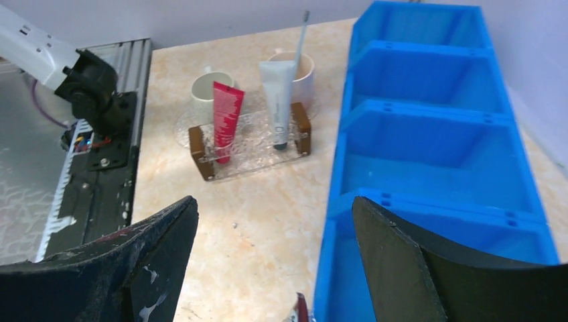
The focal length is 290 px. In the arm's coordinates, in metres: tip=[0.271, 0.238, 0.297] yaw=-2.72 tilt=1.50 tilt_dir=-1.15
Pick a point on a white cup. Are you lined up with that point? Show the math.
White cup: pixel (201, 86)
Where the gripper would land if lowered vertically: (284, 305)
Error right in the image: about -0.145 m
Error up in the image: about 0.343 m
Image right, in the arm's axes = (cos(yaw), sin(yaw)) = (cos(-2.72), sin(-2.72)) = (-0.912, -0.409)
Image up, in the arm's axes = (-sin(yaw), cos(yaw)) = (0.409, -0.912)
Move = error right * image right + error up * image up = -0.145 * (-0.912, -0.409) + 0.343 * (0.409, -0.912) = (0.273, -0.254) m
Goal = tip + move = (0.271, 0.238) + (0.273, -0.254) = (0.544, -0.016) m
Length of the move = sqrt(0.273^2 + (-0.254)^2) = 0.373 m
Lined up (within 0.02 m)? 0.373 >= 0.02, so no
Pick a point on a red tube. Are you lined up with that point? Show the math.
Red tube: pixel (228, 95)
Where the gripper would land if lowered vertically: (284, 305)
Error right in the image: about -0.074 m
Error up in the image: about 0.238 m
Image right, in the arm's axes = (cos(yaw), sin(yaw)) = (cos(-2.72), sin(-2.72)) = (-0.912, -0.409)
Image up, in the arm's axes = (-sin(yaw), cos(yaw)) = (0.409, -0.912)
Move = error right * image right + error up * image up = -0.074 * (-0.912, -0.409) + 0.238 * (0.409, -0.912) = (0.165, -0.187) m
Goal = tip + move = (0.271, 0.238) + (0.165, -0.187) = (0.436, 0.051) m
Length of the move = sqrt(0.165^2 + (-0.187)^2) = 0.249 m
Lined up (within 0.02 m)? 0.249 >= 0.02, so no
